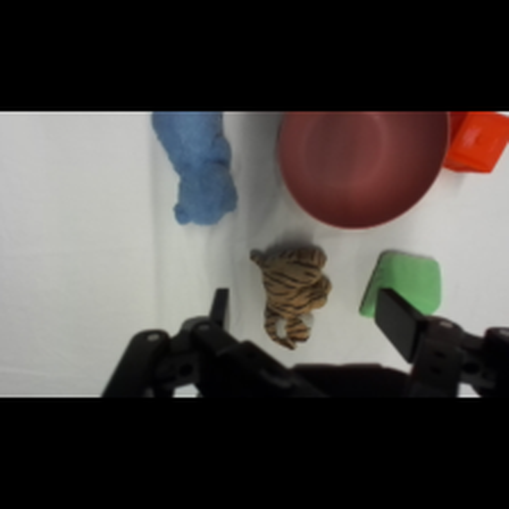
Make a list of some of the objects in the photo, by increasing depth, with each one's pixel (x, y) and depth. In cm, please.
- red plastic block: [480, 139]; 29.0 cm
- blue plush toy: [194, 142]; 29.6 cm
- tiger plush toy: [296, 285]; 32.7 cm
- red bowl: [346, 169]; 34.6 cm
- green sponge: [412, 278]; 35.1 cm

